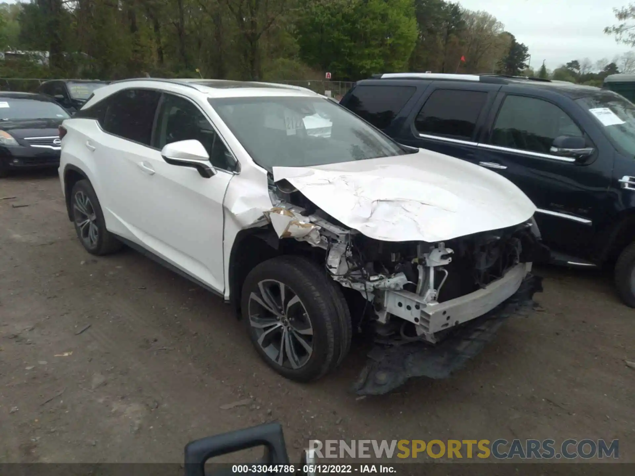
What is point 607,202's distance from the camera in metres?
4.45

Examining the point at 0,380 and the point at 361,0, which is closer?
the point at 0,380

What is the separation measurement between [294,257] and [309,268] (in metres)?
0.16

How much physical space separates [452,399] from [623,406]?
107cm

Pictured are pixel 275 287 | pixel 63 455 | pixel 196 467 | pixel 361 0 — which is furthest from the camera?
pixel 361 0

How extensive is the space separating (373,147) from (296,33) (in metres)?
48.8

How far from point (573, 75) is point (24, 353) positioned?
63907 millimetres

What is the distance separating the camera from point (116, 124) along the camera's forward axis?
4766mm

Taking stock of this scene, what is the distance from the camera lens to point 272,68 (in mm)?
30312

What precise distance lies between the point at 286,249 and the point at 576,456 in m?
2.05

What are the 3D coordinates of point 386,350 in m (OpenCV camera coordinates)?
(0.40, 0.66, 3.03)

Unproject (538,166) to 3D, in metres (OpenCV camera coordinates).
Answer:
(2.08, -0.68, 4.89)

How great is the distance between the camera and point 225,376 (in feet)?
11.4

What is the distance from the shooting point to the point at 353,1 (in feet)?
88.7

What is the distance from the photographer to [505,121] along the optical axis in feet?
17.1

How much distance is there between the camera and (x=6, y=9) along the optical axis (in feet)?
166

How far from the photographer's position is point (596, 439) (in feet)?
9.76

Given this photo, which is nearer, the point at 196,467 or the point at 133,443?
the point at 196,467

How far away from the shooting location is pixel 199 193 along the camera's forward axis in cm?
362

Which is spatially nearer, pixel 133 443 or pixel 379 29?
pixel 133 443

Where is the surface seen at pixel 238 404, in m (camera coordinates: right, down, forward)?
(-0.49, 1.03, 3.20)

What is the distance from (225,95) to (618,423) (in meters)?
3.46

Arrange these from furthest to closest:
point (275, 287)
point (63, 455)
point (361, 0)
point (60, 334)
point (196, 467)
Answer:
point (361, 0) → point (60, 334) → point (275, 287) → point (63, 455) → point (196, 467)
